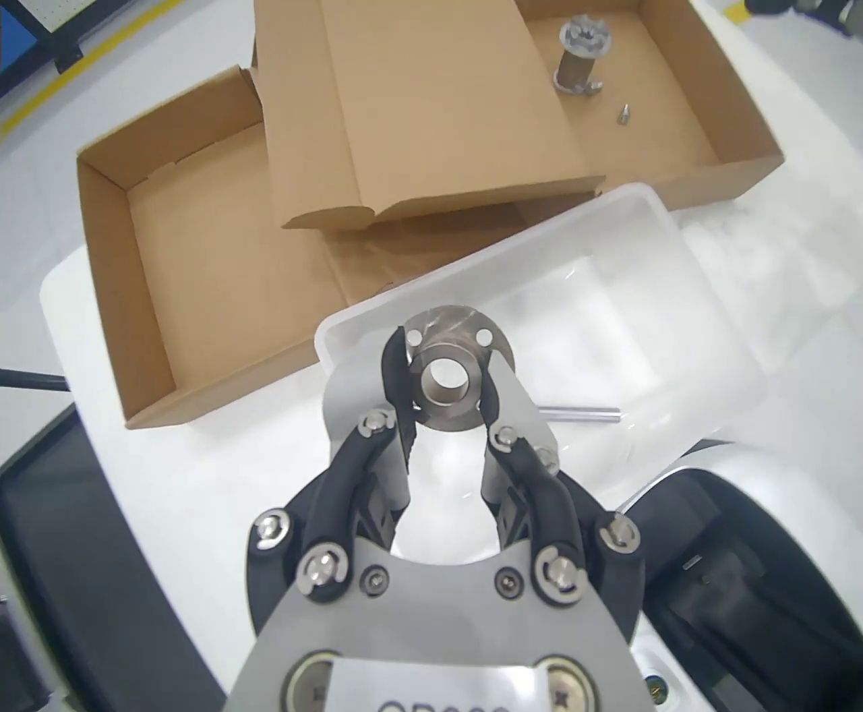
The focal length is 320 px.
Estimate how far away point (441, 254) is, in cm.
29.4
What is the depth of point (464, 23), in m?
0.308
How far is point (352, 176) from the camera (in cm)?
26.8
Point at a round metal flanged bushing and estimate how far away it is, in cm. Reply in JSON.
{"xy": [460, 334], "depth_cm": 13.3}
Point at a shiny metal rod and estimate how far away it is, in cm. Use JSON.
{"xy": [555, 414], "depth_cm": 32.3}
